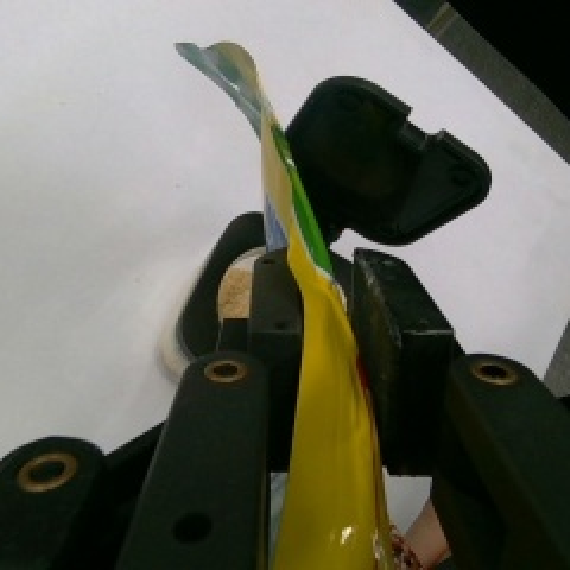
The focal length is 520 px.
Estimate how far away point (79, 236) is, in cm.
28.2
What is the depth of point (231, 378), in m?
0.07
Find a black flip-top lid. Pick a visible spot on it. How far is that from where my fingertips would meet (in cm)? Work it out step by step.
Where the fingertips would meet: pixel (321, 294), depth ≈ 11.2 cm
Black flip-top lid: pixel (395, 179), depth ≈ 19.7 cm
Ahead = object depth - fingertip depth = 19.7 - 11.2 = 8.5 cm
Right of the fingertips ≈ 3.6 cm
Down from the fingertips ≈ -4.2 cm
Distance = √(ahead² + right² + down²) = √(8.5² + 3.6² + (-4.2)²) = 10.1 cm
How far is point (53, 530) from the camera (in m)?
0.05
